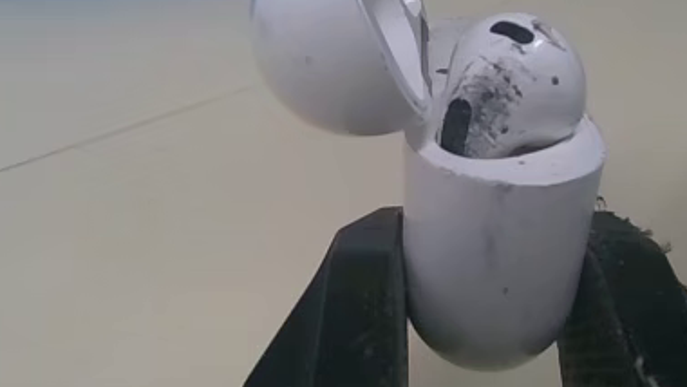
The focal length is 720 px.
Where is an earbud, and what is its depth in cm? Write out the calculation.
Position in the image: (516, 89)
Opposite edges: (447, 85), (584, 85)
Span in pixels = 584 - 447 = 137 px
Physical span ~ 1.4 cm
Depth = focal length * physical span / span in pixels = 720 * 1.4 / 137 = 7.4 cm
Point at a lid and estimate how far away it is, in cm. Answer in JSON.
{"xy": [338, 9], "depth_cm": 6.5}
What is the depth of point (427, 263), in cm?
7.3
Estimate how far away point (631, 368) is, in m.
0.062
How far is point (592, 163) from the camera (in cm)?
6.8
